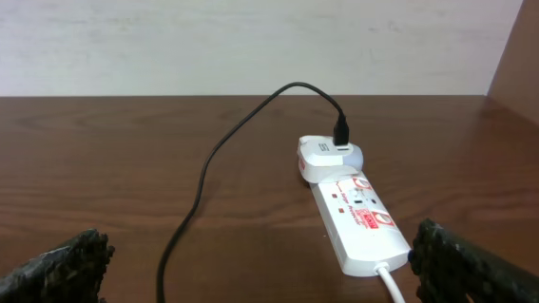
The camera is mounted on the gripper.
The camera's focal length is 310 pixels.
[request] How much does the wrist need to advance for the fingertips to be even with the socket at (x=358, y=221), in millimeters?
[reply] 164 millimeters
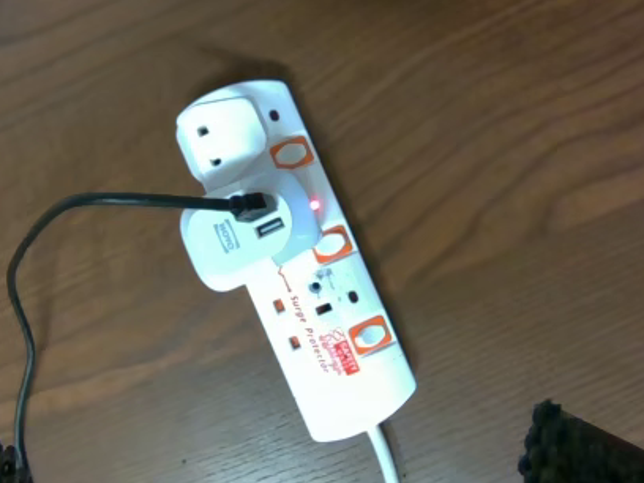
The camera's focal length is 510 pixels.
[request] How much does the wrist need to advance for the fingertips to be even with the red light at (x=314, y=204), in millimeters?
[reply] 200 millimeters
